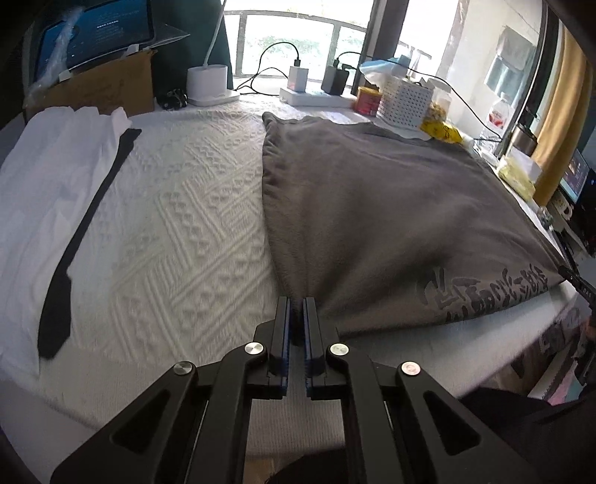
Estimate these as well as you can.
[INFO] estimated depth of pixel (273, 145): 251 mm.
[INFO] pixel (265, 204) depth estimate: 192 mm.
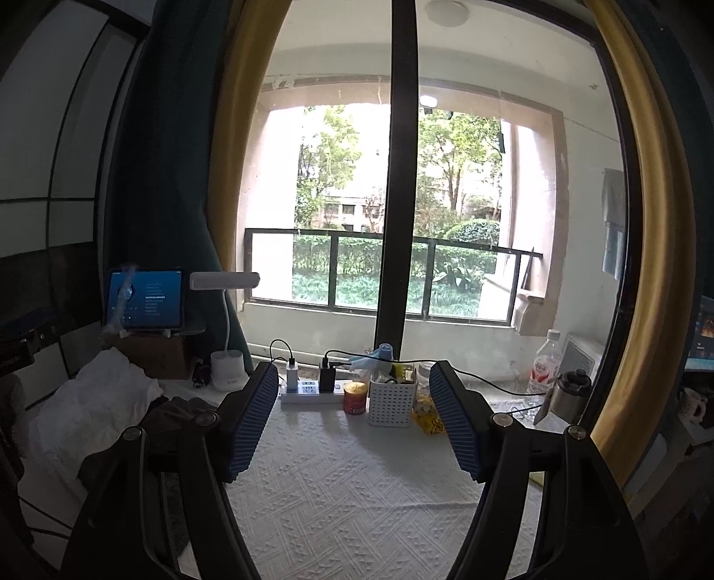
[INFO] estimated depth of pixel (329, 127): 685 mm.
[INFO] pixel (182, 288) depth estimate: 628 mm.
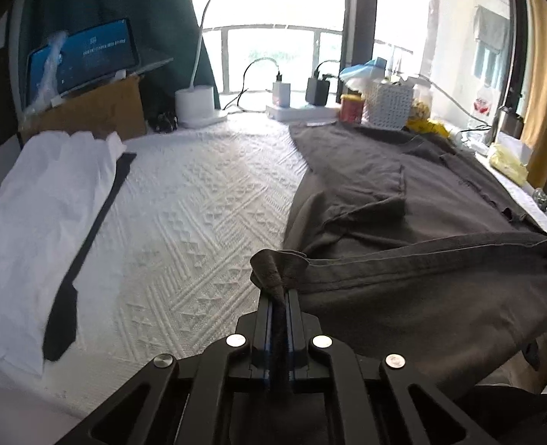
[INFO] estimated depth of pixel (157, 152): 338 mm.
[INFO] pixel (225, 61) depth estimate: 1550 mm.
